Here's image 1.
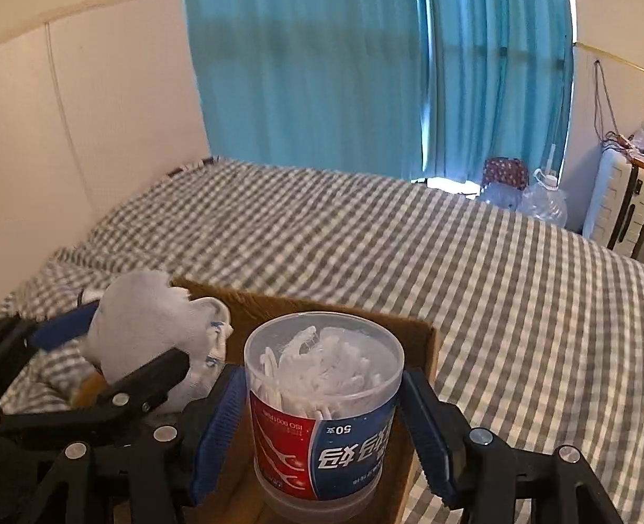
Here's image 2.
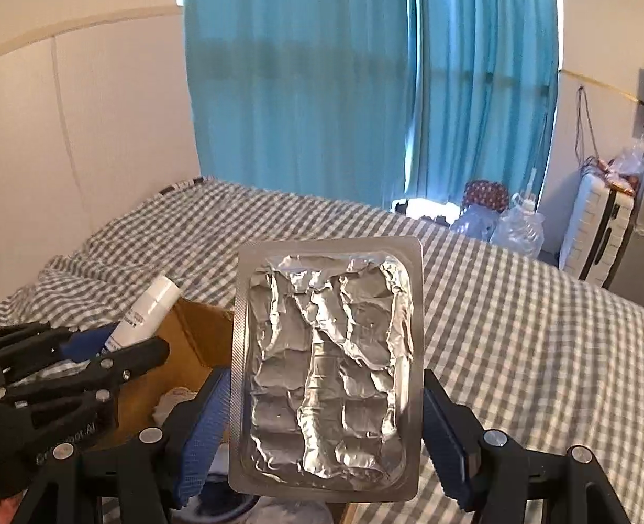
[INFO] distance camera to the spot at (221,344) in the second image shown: 290 mm
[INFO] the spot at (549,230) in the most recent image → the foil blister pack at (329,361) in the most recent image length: 2060 mm
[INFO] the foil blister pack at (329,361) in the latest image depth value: 100 mm
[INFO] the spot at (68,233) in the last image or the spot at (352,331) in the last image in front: The spot at (352,331) in the last image
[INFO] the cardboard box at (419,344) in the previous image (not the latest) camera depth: 185 mm
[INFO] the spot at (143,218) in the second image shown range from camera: 589 mm
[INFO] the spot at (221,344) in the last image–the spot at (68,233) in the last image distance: 501 mm
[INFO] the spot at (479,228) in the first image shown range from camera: 375 mm
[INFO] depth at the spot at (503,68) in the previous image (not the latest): 1424 mm
